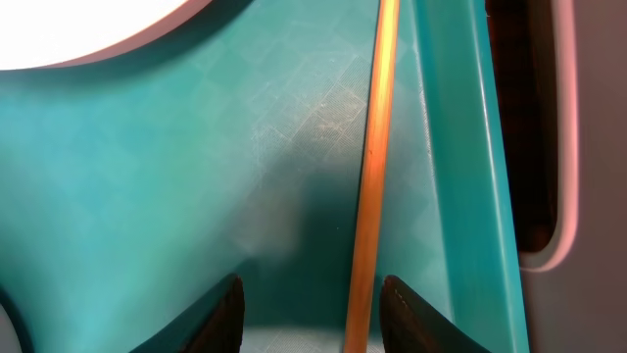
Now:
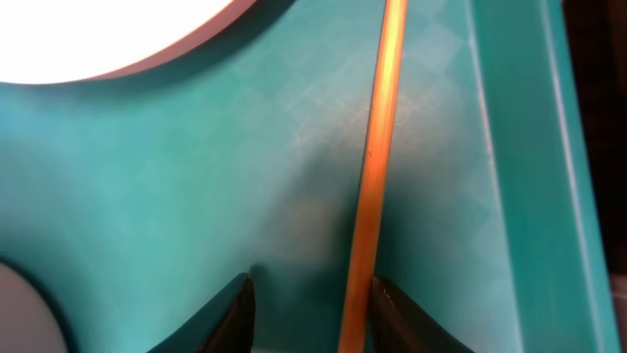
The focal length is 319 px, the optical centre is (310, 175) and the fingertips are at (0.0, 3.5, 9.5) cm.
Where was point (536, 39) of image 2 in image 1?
[467, 50]
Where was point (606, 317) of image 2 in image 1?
[515, 287]
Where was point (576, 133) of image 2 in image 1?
[497, 138]
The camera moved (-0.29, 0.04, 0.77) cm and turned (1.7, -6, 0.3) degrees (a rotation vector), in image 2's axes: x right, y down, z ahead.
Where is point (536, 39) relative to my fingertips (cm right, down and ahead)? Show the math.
Same point in image 1: (467, 50)
Lens distortion: small
Corrected for the turn = (467, 50) rotated by (-1.7, 6, -0.3) degrees = (508, 53)
Disparity in x = 508 - 536 = -28 px
Pixels from centre = 508 - 310 = 198 px
Depth = (focal length · move right - pixels from centre · move ahead) / disparity = (319 · (-0.29) - 198 · 0.77) / (-28) = (-92.51 - 152.46) / (-28) = -244.97 / (-28) = 8.7 cm
Right of the camera = (x - centre x) · depth / focal length = (536 - 310) · 8.7 / 319 = 6.2 cm
Down from the camera = (y - centre y) · depth / focal length = (39 - 175) · 8.7 / 319 = -3.7 cm
Offset = (right, down, depth) - fingertips = (6.2, -3.7, 8.7) - (0.0, 3.5, 9.5) = (6.2, -7.2, -0.8) cm
Between the fingers? no
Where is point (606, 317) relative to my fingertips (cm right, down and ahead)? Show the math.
Same point in image 1: (515, 287)
Lens distortion: small
Corrected for the turn = (515, 287) rotated by (-1.7, 6, -0.3) degrees = (569, 306)
Disparity in x = 569 - 606 = -37 px
Pixels from centre = 569 - 310 = 259 px
Depth = (focal length · move right - pixels from centre · move ahead) / disparity = (319 · (-0.29) - 259 · 0.77) / (-37) = (-92.51 - 199.43) / (-37) = -291.94 / (-37) = 7.9 cm
Right of the camera = (x - centre x) · depth / focal length = (606 - 310) · 7.9 / 319 = 7.3 cm
Down from the camera = (y - centre y) · depth / focal length = (317 - 175) · 7.9 / 319 = 3.5 cm
Offset = (right, down, depth) - fingertips = (7.3, 3.5, 7.9) - (0.0, 3.5, 9.5) = (7.3, 0.0, -1.6) cm
Between the fingers? no
